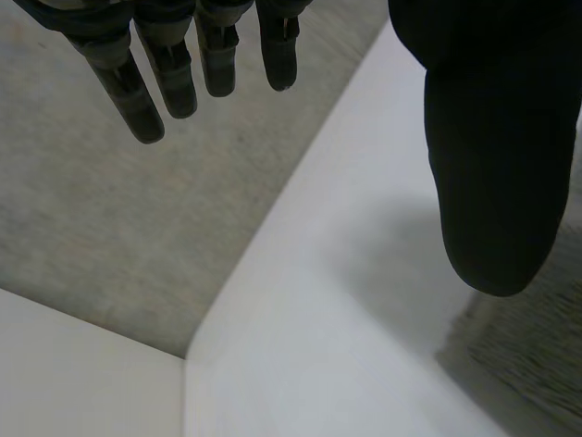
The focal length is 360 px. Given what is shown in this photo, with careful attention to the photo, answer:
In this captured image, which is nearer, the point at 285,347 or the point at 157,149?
the point at 285,347

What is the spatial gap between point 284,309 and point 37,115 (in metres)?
0.417

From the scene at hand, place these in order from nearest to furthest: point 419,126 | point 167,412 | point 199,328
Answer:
point 419,126, point 167,412, point 199,328

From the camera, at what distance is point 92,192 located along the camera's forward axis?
1.698 ft

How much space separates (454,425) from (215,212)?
0.462 meters

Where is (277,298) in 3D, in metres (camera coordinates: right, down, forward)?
(-0.015, 0.088, 0.397)

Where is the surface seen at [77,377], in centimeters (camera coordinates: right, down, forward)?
(-26.2, 19.5, 43.9)

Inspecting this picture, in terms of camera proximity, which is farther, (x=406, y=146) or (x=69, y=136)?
(x=69, y=136)

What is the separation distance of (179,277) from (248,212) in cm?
15.1

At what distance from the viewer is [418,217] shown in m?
0.263

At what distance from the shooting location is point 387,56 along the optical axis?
49.2cm

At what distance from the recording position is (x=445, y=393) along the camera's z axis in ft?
0.574

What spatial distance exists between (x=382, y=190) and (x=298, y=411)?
194 millimetres

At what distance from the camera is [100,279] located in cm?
54.8

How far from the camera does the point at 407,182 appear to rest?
0.299m

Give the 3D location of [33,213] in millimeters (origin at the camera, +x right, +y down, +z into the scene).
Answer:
(-360, -7, 504)

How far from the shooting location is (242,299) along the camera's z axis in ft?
1.604

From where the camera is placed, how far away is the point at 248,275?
521 millimetres

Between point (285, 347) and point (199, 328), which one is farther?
point (199, 328)

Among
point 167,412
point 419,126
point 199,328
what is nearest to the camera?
point 419,126

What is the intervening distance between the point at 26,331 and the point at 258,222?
0.345m

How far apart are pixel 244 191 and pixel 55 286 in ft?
1.030

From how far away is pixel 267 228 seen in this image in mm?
556
